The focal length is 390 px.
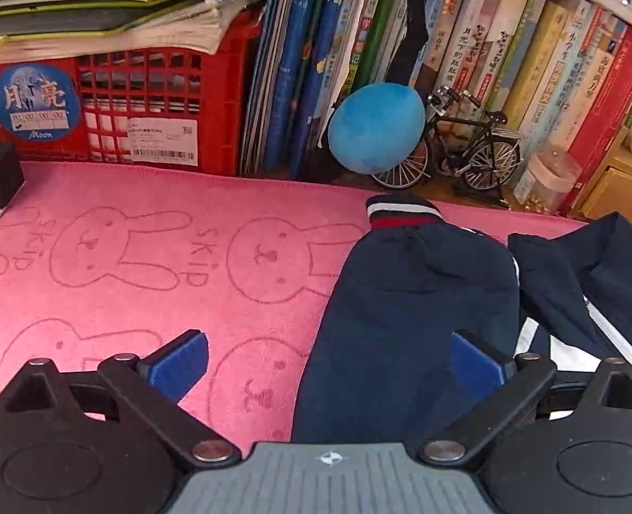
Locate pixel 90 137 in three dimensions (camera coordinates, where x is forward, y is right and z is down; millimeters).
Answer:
(275, -186, -96)

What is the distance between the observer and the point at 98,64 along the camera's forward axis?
23.1 centimetres

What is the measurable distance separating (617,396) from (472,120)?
0.306 meters

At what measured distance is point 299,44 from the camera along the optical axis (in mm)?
249

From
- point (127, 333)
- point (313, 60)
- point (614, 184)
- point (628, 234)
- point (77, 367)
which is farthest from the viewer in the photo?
point (614, 184)

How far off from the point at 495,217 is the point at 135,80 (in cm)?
33.3

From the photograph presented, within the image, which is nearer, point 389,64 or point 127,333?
point 127,333

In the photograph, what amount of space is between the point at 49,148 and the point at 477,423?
14.22 inches

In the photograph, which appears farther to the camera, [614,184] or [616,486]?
[614,184]

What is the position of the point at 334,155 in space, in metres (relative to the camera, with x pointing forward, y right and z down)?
(0.293, 0.014, -0.077)

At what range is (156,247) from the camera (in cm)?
25.2

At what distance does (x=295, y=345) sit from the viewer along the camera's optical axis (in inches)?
8.81

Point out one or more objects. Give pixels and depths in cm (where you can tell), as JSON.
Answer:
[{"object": "navy sleeve", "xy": [406, 315]}, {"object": "pink mat", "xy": [121, 262], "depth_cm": 23.8}]

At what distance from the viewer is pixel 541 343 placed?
232mm

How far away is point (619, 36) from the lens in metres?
0.251

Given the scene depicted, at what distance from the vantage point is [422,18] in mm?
240

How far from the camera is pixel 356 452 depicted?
0.061 m

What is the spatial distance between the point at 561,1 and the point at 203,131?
0.336 meters
